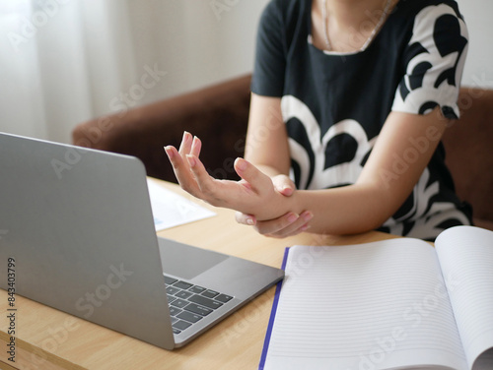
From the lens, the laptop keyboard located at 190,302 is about 1.23 metres away.
